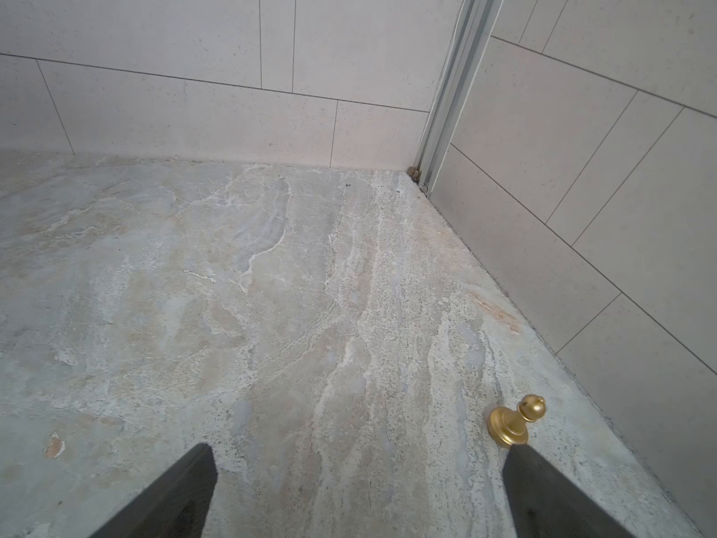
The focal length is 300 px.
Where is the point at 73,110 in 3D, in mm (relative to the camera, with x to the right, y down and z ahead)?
(-310, -160, 335)

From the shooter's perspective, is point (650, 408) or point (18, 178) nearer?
point (650, 408)

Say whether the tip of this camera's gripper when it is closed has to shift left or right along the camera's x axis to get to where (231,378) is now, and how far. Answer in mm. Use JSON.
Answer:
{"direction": "left", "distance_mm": 83}

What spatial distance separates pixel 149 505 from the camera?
0.215 feet

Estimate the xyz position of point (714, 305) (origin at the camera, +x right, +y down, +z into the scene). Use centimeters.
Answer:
(23.7, 2.2, 19.9)

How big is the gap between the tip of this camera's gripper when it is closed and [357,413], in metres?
0.102

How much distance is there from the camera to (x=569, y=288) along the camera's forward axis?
0.279 m

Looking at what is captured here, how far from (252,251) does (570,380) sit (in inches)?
11.70

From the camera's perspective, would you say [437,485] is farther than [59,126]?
No

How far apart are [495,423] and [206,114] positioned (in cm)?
42.9

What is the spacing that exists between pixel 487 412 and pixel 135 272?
28.3cm

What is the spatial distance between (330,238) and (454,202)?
18.4cm

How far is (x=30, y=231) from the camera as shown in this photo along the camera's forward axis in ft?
0.807

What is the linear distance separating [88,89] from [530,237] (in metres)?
0.488

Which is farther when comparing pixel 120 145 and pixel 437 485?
pixel 120 145

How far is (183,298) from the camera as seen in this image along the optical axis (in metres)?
0.225

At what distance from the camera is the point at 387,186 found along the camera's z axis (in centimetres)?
43.3

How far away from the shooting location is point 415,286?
0.293 meters

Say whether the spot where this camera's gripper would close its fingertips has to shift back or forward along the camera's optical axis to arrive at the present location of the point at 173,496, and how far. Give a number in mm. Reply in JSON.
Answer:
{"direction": "back", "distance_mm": 23}

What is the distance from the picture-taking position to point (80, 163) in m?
0.331

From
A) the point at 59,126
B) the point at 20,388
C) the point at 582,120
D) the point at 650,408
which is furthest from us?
the point at 59,126

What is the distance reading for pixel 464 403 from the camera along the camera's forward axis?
21.0 centimetres

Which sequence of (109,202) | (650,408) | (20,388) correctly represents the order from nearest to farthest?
(20,388) → (650,408) → (109,202)

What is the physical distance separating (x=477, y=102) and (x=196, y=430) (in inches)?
16.01

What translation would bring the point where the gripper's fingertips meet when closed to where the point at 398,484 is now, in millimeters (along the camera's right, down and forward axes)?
(22, 58, 72)

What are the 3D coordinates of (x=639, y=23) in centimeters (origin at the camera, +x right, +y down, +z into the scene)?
(20.3, -16.4, 22.7)

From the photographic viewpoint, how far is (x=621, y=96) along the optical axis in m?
0.239
